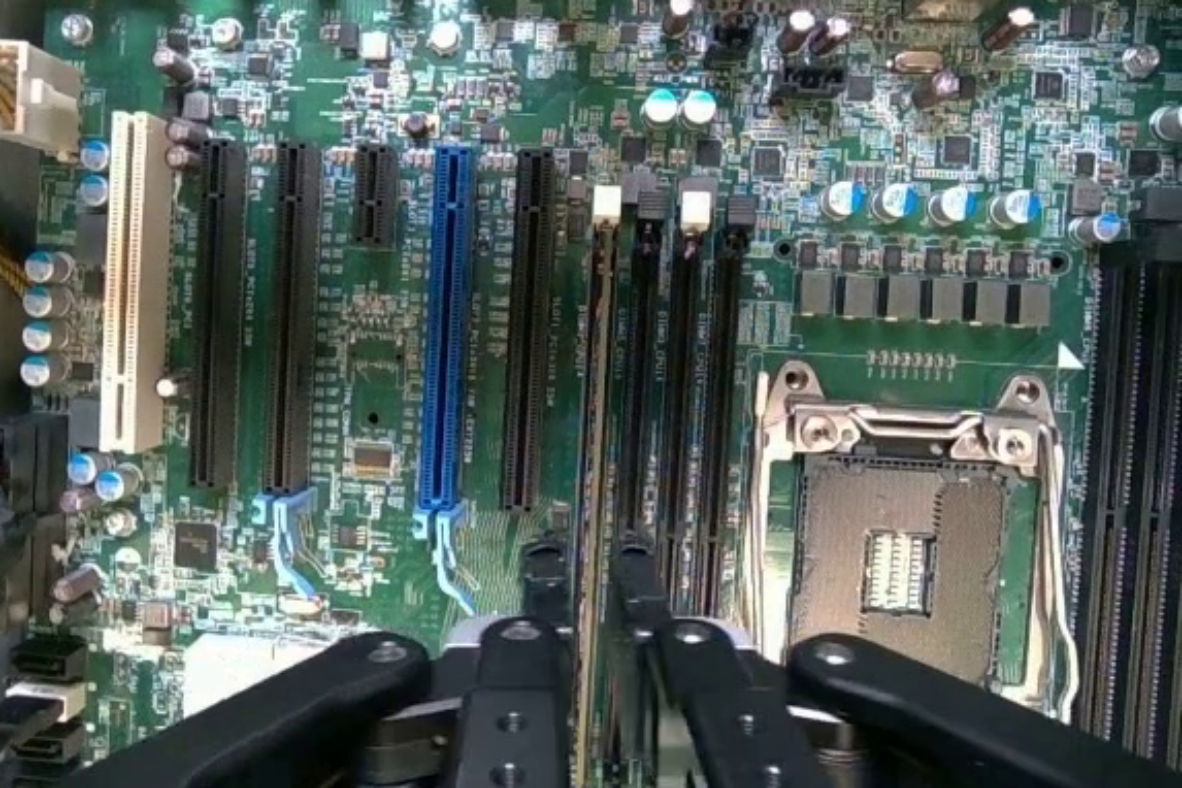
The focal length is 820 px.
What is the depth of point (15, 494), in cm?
19.9
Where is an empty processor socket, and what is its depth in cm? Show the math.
Location: (894, 560)
Edge pixels: (800, 561), (997, 577)
Apparent size = √((997 - 800)² + (577 - 561)²) = 198 px
Actual size ≈ 4.8 cm
Depth = focal length · actual size / apparent size = 820 · 4.8 / 198 = 19.9 cm
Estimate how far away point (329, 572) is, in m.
0.215
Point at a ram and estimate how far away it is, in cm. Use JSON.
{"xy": [593, 436], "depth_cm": 19.4}
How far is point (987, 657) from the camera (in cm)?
20.0
